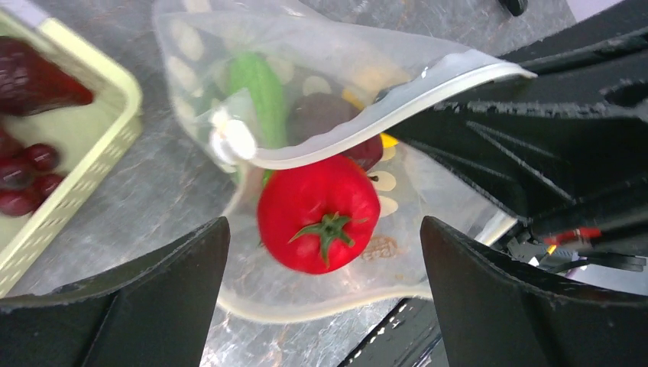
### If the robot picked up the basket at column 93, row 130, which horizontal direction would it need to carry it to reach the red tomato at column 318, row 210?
right

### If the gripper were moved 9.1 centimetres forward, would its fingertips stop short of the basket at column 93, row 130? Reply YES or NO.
YES

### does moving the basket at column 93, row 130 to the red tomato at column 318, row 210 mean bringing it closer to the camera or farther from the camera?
closer

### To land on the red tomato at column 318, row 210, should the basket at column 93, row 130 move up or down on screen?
down

